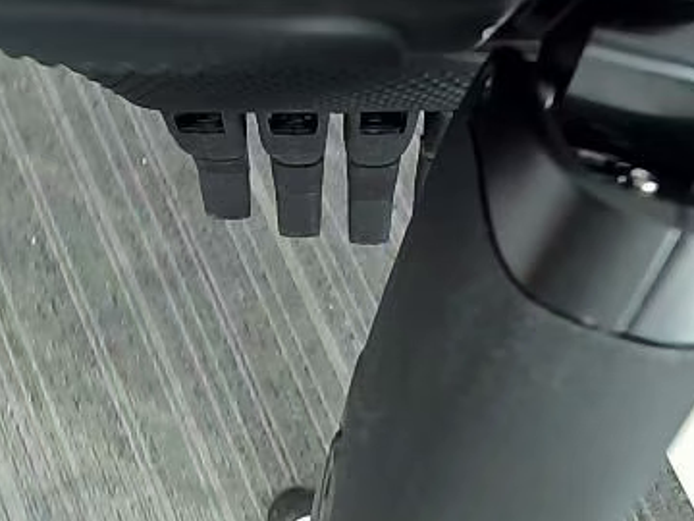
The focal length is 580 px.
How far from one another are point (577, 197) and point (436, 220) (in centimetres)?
1.6

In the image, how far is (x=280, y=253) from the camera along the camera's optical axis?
57.3 cm

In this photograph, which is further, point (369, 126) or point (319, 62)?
point (369, 126)

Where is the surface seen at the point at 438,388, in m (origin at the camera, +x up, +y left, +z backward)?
(-0.014, -0.010, -0.067)

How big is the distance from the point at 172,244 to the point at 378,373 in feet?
1.687

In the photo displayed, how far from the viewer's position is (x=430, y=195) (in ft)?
0.213

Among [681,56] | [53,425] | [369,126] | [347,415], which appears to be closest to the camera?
[681,56]

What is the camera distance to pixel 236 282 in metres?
0.563

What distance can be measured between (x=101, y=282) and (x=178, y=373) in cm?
11.1

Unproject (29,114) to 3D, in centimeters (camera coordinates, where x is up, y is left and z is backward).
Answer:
(14.2, 30.9, -55.5)

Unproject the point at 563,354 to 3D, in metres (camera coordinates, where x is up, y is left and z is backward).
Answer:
(-0.009, -0.021, -0.057)

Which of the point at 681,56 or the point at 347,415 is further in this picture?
the point at 347,415

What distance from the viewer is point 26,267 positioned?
0.539 metres

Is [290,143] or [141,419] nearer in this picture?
[290,143]

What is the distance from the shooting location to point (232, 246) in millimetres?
567

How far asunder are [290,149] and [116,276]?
467mm

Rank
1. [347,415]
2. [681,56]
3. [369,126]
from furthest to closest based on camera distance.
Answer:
[369,126]
[347,415]
[681,56]

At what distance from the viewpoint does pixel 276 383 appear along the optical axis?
0.558m

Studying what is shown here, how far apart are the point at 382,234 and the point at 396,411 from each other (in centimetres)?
10.7

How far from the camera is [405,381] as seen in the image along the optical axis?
7.1 centimetres

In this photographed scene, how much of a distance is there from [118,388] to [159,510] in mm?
111

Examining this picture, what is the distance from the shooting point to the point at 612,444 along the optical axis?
62 millimetres

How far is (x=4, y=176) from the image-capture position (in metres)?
0.546
